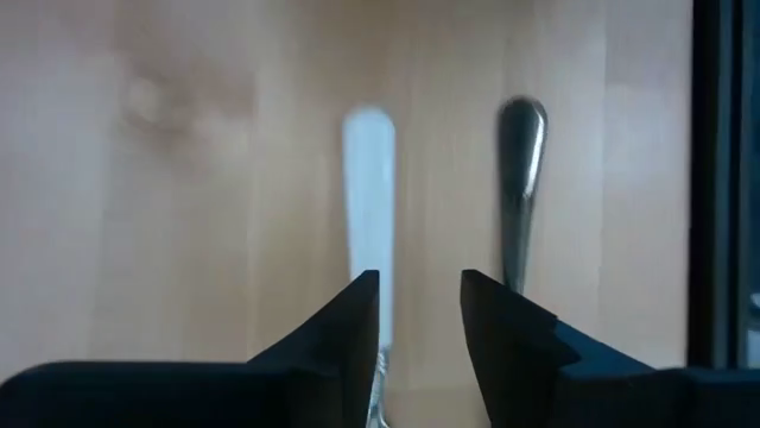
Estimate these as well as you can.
Splitting the image with a vertical line between the dark metal fork at [520, 178] and the cream-handled fork at [369, 178], is the dark metal fork at [520, 178] in the right or left part?

right

Which way should the wrist shift in the image, left or right, to go from hovering above the dark metal fork at [520, 178] to hovering above the cream-handled fork at [369, 178]?

left

